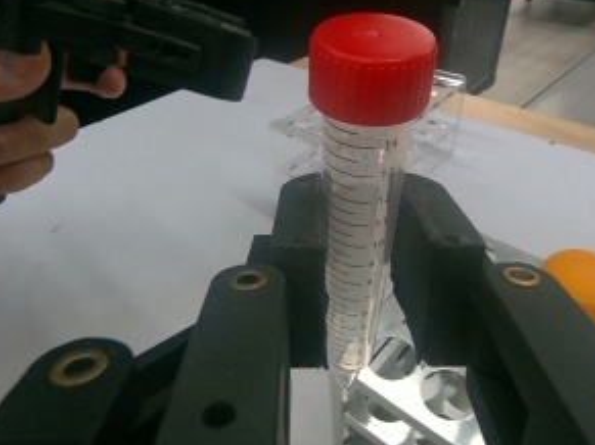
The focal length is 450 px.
the red-capped graduated tube @ (358,176) observed depth: 78 millimeters
the metal rack @ (426,401) distance from viewpoint: 152 millimeters
the spot at pixel (23,199) distance to camera: 388 millimeters
